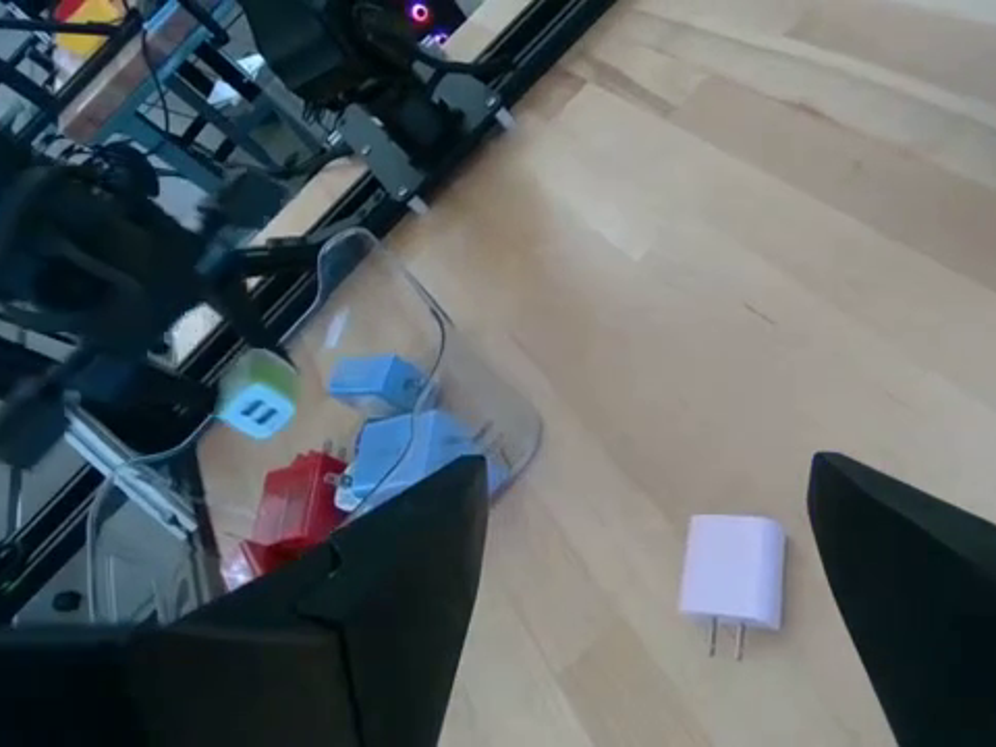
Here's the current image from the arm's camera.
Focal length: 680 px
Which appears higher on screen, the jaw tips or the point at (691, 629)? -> the jaw tips
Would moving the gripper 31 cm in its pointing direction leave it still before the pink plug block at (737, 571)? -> no
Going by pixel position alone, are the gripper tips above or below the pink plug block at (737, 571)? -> above
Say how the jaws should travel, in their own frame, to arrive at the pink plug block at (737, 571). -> 2.0 in right, 5.0 in down and 5.7 in forward
